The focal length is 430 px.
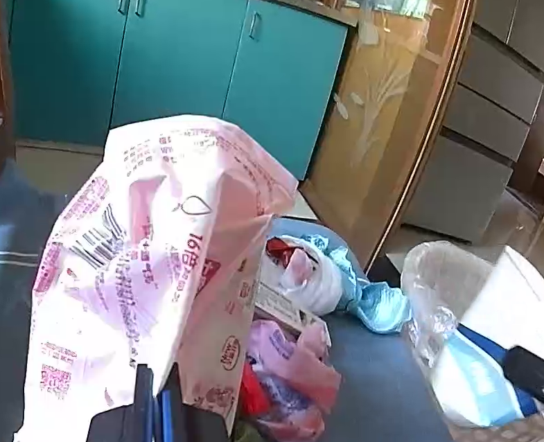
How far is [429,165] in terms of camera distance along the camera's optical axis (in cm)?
177.3

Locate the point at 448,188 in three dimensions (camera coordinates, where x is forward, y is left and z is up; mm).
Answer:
(1856, -826, 167)

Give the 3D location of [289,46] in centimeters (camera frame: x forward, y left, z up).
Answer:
(154.3, -9.7, 66.2)

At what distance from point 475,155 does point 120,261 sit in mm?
1996

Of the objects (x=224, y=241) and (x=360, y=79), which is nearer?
(x=224, y=241)

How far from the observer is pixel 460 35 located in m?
1.024

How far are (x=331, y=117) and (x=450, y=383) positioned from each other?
1.593 m

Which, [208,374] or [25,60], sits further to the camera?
[25,60]

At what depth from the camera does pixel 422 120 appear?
1177 mm

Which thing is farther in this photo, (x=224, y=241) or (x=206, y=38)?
(x=206, y=38)

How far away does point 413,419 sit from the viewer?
0.988 feet

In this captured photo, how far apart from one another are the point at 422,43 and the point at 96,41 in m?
1.084

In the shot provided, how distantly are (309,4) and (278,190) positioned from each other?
1.572 metres

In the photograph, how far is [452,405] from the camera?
0.712 feet

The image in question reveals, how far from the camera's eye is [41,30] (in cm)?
123.3

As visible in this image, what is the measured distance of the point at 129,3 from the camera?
129.3 centimetres

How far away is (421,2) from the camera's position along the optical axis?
1.224 metres

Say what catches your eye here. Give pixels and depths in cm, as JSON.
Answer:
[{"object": "pink printed wrapper", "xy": [143, 269], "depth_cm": 10.5}]
